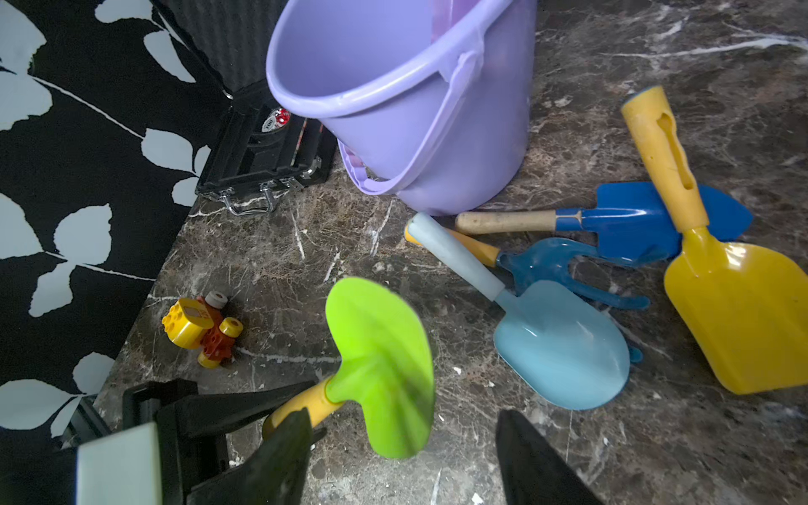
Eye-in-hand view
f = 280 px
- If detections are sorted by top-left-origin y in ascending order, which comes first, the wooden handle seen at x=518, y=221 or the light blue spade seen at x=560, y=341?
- the wooden handle
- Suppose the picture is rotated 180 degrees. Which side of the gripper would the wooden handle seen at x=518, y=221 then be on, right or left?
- left
